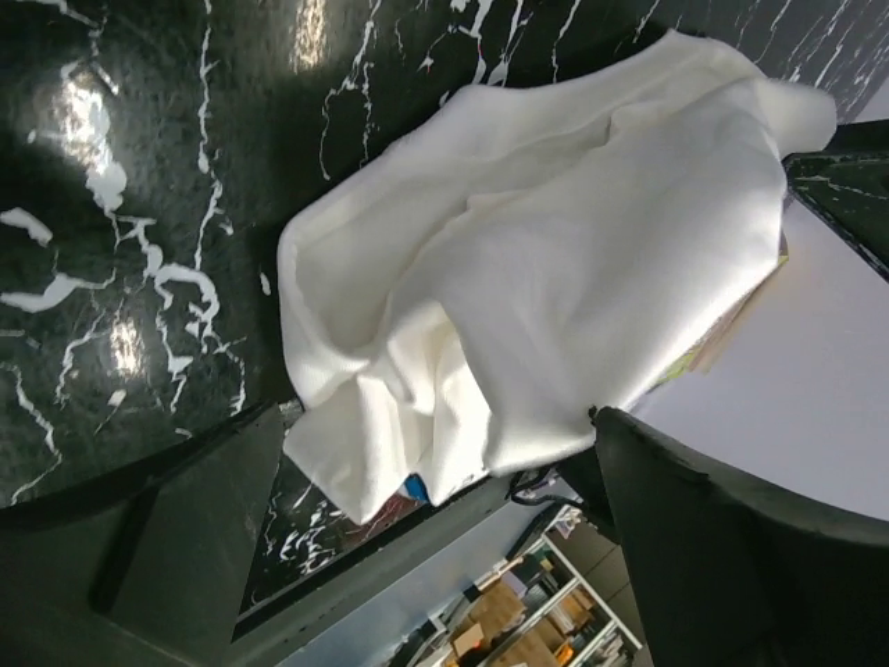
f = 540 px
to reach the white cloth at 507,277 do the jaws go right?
Yes
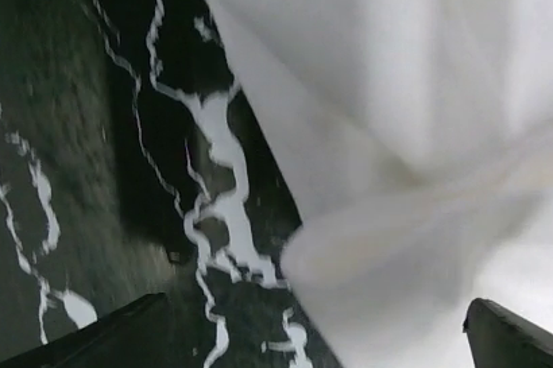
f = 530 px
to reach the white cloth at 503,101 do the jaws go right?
Yes
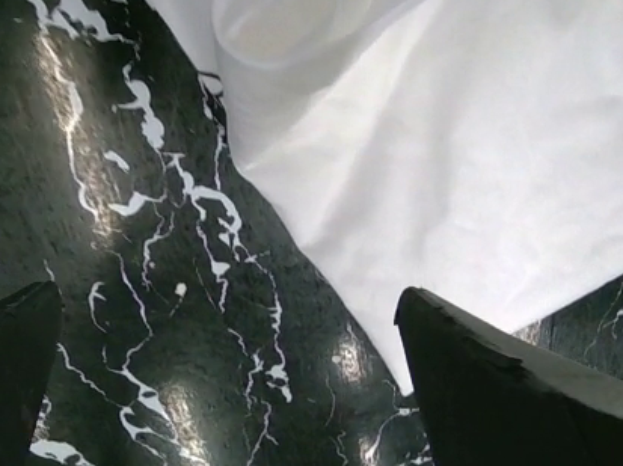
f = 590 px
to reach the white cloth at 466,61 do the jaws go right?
Yes
